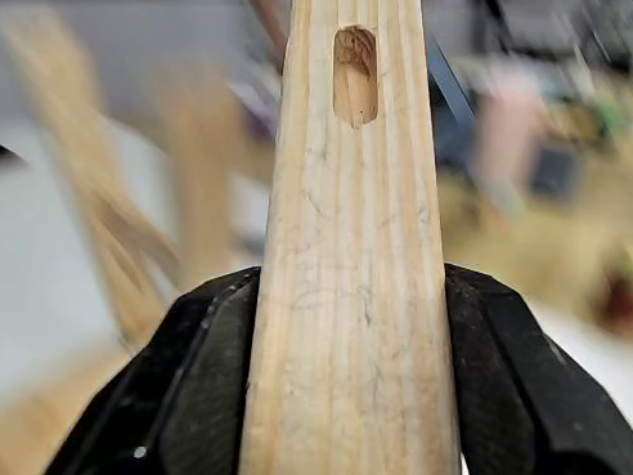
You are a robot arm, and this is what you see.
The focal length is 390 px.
**Point to a leg. Not visible? Then just say "missing".**
(354, 174)

**i need the depth for the spot at (448, 299)
[cm]**
8.0 centimetres

**Is the spot at (353, 3) farther from the camera than the spot at (454, 438), or is it the other way around?**
the spot at (353, 3)

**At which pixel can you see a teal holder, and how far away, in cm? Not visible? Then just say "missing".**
missing

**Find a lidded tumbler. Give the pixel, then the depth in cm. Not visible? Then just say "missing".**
missing

